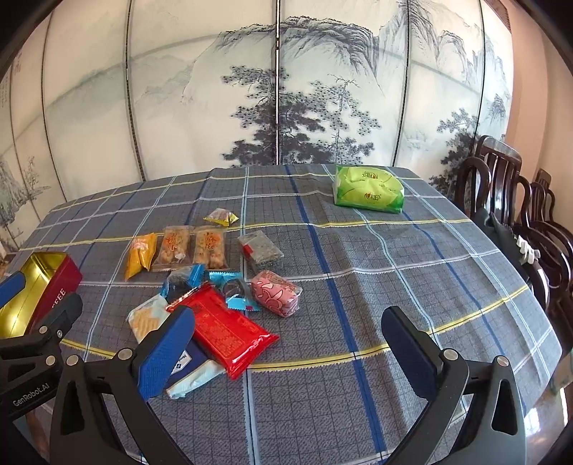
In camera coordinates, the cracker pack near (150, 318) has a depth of 19.6 cm.
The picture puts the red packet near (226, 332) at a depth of 19.3 cm.
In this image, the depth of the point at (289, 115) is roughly 61.4 cm.
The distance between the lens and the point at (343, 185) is 38.0 cm.
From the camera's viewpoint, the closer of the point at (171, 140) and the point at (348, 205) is the point at (348, 205).
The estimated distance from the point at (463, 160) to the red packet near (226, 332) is 125.2 cm.
